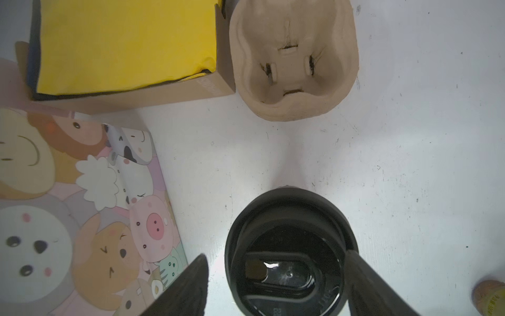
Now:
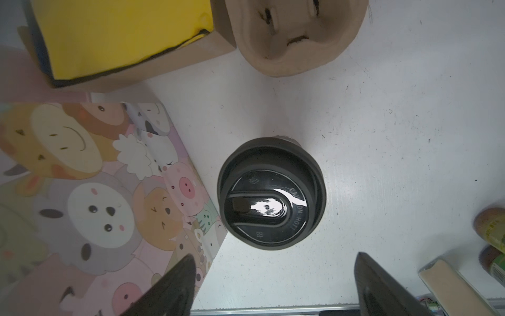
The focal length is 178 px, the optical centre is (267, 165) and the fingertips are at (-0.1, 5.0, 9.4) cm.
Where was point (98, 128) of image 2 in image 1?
[64, 144]
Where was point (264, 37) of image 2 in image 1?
[263, 85]
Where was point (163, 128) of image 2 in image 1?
[143, 157]
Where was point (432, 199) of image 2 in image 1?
[426, 264]
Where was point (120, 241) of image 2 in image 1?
[38, 292]
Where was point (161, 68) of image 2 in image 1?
[156, 98]
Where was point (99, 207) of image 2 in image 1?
[25, 239]
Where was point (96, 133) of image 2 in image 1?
[59, 149]
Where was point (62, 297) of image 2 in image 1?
out of view
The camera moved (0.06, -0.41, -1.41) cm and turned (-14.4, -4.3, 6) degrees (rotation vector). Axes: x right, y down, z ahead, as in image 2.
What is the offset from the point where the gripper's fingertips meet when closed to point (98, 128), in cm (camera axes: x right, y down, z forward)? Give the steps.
Same point in image 1: (64, 144)
Lens distortion: small
Corrected for the turn = (64, 144) rotated by (14.4, 4.3, -6) degrees = (81, 121)
Parallax in x = 81 − 98 = -17 px
Pixels from centre = 81 − 267 = -186 px
Depth = (focal length × move right − pixels from centre × move ahead) ÷ parallax = (178 × 0.06 − (-186) × (-1.41)) ÷ (-17) = (10.68 − 262.26) ÷ (-17) = -251.58 ÷ (-17) = 14.8 cm
Right of the camera ≈ -14.2 cm
Down from the camera ≈ -2.9 cm
From the fingertips = (right, down, depth) − fingertips = (-14.2, -2.9, 14.8) − (-0.1, 5.0, 9.4) = (-14.1, -7.9, 5.4) cm
Between the fingers? no
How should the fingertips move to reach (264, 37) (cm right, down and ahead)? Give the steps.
Same point in image 1: (263, 85)
Lens distortion: small, but non-square pixels can throw off triangulation
Depth ≈ 16.8 cm
Right of the camera ≈ -0.3 cm
Down from the camera ≈ -11.4 cm
From the fingertips = (right, down, depth) − fingertips = (-0.3, -11.4, 16.8) − (-0.1, 5.0, 9.4) = (-0.2, -16.4, 7.4) cm
Between the fingers? no
